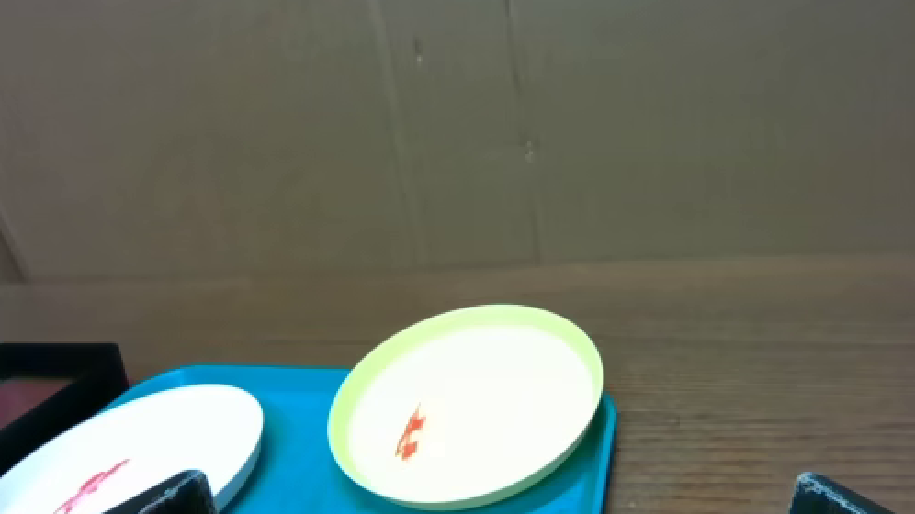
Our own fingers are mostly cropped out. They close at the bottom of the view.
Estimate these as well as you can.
sideways alignment to the yellow-green plate located at (x=465, y=404) - 2.4 cm to the left
remaining fingertip advance to the yellow-green plate located at (x=465, y=404) - 27.3 cm
